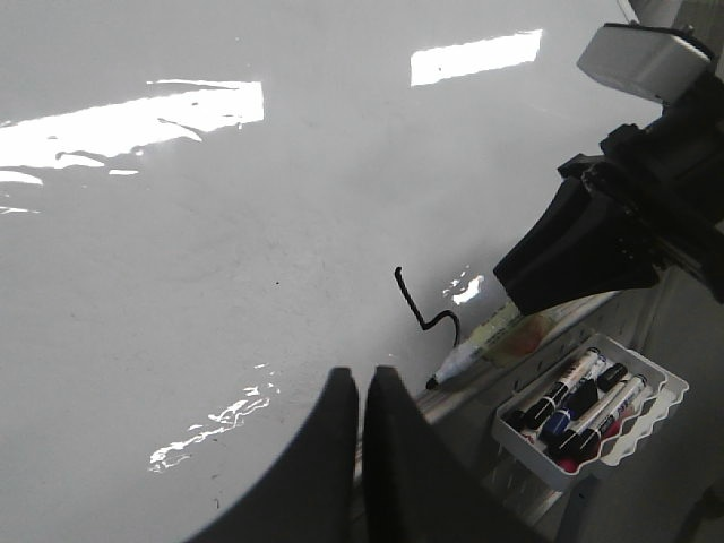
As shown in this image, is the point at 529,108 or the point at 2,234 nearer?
the point at 2,234

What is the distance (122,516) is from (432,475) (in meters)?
0.21

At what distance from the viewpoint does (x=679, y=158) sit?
0.26 meters

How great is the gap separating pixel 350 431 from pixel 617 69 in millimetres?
236

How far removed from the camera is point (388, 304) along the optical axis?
333 mm

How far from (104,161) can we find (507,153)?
0.941 ft

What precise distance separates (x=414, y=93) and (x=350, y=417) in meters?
0.33

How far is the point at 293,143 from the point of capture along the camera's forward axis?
327mm

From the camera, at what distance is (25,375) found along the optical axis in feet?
0.75

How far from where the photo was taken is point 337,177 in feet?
1.11

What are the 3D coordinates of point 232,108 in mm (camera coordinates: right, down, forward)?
(-73, -79, 312)

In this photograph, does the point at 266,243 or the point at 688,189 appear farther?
the point at 266,243

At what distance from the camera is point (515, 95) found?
45.4 centimetres

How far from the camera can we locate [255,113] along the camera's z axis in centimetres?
31.9

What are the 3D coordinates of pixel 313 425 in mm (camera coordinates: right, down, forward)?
(-8, 28, 87)

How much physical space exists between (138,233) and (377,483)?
215 mm

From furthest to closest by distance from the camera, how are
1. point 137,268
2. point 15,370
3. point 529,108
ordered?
point 529,108 → point 137,268 → point 15,370

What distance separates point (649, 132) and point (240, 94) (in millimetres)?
215

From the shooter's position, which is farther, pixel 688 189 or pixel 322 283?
pixel 322 283

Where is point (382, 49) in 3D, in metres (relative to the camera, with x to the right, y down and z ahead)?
(0.014, -0.138, 0.387)

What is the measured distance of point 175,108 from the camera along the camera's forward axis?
0.964ft

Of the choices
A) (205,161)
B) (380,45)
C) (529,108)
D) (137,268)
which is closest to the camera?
(137,268)

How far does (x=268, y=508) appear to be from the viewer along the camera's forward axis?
66 mm
